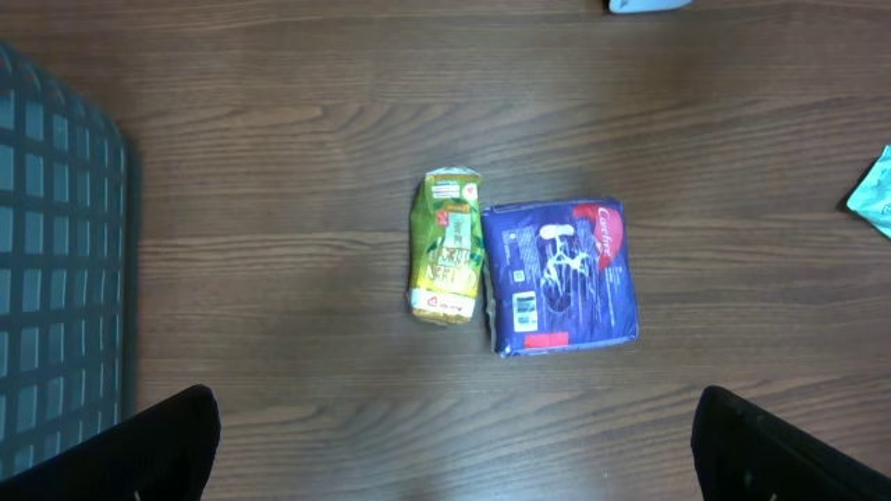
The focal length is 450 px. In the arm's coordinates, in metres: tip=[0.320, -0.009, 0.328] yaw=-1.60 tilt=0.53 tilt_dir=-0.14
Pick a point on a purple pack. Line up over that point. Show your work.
Purple pack: at (561, 308)
Where the gripper would land: (422, 314)
Gap right in the picture ≈ 0.115 m
Gap up in the picture ≈ 0.008 m
Picture right, in the arm's axes = (cos(yaw), sin(yaw)) = (cos(-1.60), sin(-1.60)) = (-0.029, -1.000)
Picture up, in the arm's axes = (-sin(yaw), cos(yaw)) = (1.000, -0.029)
Move = gap right × picture right + gap up × picture up = 0.115 × (-0.029, -1.000) + 0.008 × (1.000, -0.029) = (0.005, -0.115) m
New position = tip + move = (0.320, -0.009) + (0.005, -0.115) = (0.325, -0.124) m
Distance to move = √(0.005² + (-0.115)²) = 0.115 m
Lined up before moving (within 0.02 m)? 0.115 ≥ 0.02, so no
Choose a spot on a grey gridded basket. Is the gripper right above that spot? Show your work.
Grey gridded basket: at (66, 159)
Where the gripper would land: (422, 314)
Gap right in the picture ≈ -0.260 m
Gap up in the picture ≈ 0.114 m
Picture right, in the arm's axes = (cos(yaw), sin(yaw)) = (cos(-1.60), sin(-1.60)) = (-0.029, -1.000)
Picture up, in the arm's axes = (-sin(yaw), cos(yaw)) = (1.000, -0.029)
Move = gap right × picture right + gap up × picture up = -0.260 × (-0.029, -1.000) + 0.114 × (1.000, -0.029) = (0.122, 0.257) m
New position = tip + move = (0.320, -0.009) + (0.122, 0.257) = (0.442, 0.248) m
Distance to move = √(0.122² + 0.257²) = 0.284 m
Lined up (within 0.02 m)? 0.284 ≥ 0.02, so no
